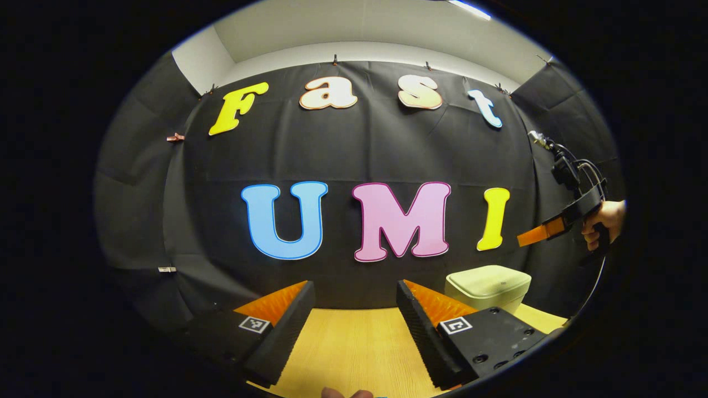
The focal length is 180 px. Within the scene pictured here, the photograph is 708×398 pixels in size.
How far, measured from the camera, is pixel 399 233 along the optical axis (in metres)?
0.58

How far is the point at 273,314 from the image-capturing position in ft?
0.24

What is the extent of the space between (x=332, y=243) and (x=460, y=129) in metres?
0.72

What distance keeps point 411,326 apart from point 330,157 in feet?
1.87

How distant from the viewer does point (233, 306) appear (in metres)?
0.54

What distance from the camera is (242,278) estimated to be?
1.806 feet

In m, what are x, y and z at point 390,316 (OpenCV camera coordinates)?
(0.142, 0.518, 0.540)

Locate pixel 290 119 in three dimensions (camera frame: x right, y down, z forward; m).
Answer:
(-0.241, -0.346, 0.584)

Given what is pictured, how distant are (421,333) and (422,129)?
695mm

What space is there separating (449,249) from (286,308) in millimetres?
650

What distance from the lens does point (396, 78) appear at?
606 mm

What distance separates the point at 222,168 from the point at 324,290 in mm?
673

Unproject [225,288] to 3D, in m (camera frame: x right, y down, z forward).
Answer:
(-0.568, 0.439, 0.530)

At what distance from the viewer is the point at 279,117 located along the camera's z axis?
583mm

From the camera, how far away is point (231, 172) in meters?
0.56

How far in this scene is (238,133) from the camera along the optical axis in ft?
1.89

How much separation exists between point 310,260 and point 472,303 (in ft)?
1.68

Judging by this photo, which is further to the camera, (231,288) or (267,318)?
(231,288)

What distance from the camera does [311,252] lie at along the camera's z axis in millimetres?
562

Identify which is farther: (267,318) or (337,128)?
(337,128)
